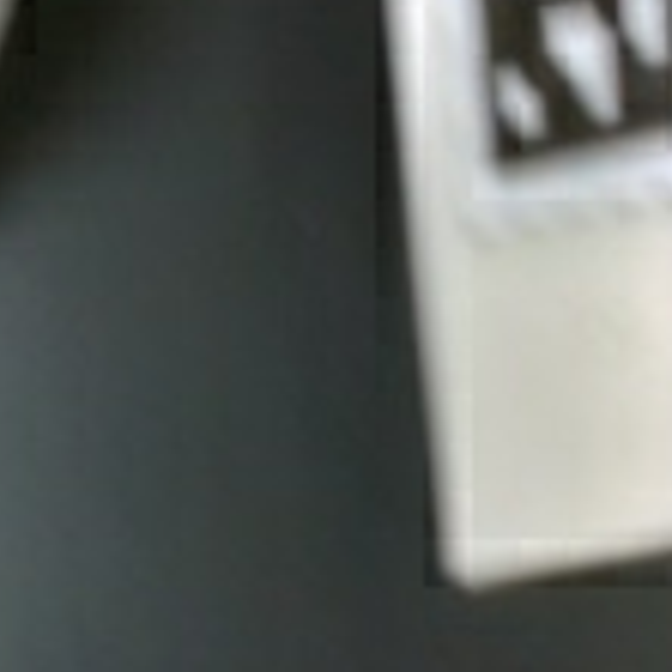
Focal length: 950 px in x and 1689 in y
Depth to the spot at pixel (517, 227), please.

About 0.091m.

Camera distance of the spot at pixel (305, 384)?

About 0.131m from the camera.

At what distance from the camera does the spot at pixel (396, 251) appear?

Around 0.127m.

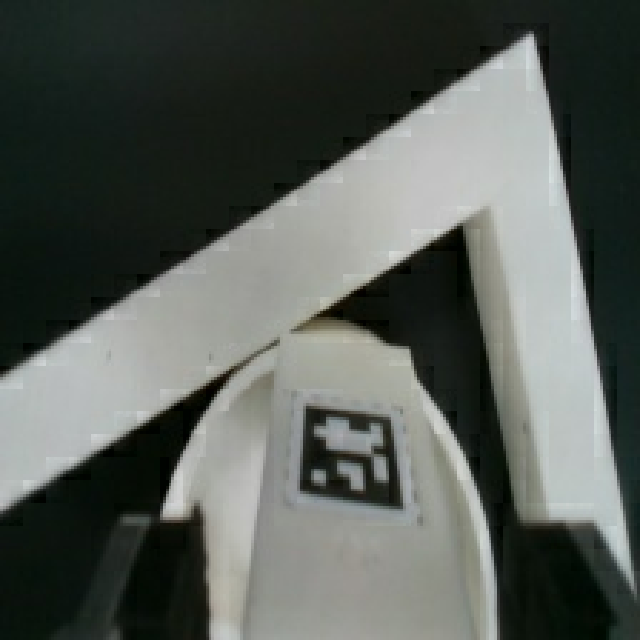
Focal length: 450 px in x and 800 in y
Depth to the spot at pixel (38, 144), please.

About 0.152m.

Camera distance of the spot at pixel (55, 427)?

About 0.126m from the camera.

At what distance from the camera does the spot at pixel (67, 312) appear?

Around 0.155m.

